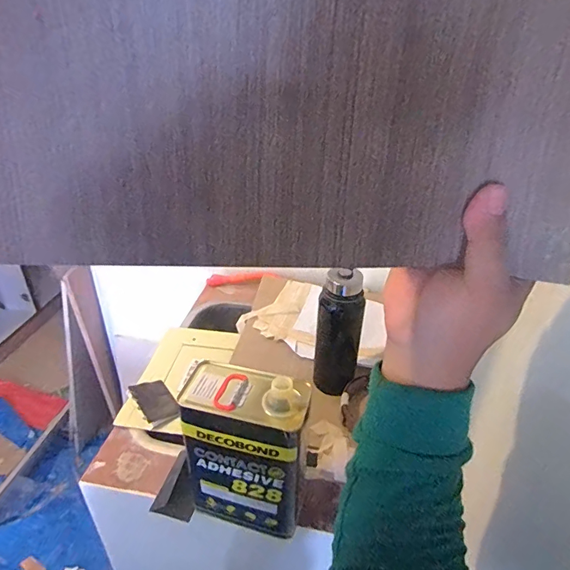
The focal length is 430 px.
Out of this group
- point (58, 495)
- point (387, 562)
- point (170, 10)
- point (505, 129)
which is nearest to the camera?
point (170, 10)

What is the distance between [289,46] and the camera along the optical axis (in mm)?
222

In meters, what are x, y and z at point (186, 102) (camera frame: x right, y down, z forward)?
(-0.054, -0.100, 0.234)

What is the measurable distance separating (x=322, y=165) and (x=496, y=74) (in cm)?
10.3

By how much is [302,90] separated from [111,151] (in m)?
0.112

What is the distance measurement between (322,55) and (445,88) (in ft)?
0.227

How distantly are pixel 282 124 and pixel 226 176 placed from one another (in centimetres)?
4.3

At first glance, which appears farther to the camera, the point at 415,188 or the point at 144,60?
the point at 415,188

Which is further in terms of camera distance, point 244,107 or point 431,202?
point 431,202

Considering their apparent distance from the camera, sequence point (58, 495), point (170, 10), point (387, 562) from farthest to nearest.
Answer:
point (58, 495) → point (387, 562) → point (170, 10)

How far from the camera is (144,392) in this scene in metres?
0.834

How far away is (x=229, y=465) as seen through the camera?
573 mm

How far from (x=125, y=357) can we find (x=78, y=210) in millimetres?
1344

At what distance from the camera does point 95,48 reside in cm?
22.3

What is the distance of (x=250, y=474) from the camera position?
1.882 feet

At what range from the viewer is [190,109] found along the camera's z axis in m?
0.236

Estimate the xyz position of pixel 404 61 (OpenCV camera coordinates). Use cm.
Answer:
(6.3, -11.8, 22.6)

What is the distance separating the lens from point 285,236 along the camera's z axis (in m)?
0.262

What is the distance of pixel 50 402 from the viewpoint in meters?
1.859

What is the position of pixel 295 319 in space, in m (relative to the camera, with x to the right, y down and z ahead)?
(0.024, 0.083, 1.036)

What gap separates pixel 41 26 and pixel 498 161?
0.258m

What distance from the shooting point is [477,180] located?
9.96 inches

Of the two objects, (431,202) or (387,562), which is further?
(387,562)
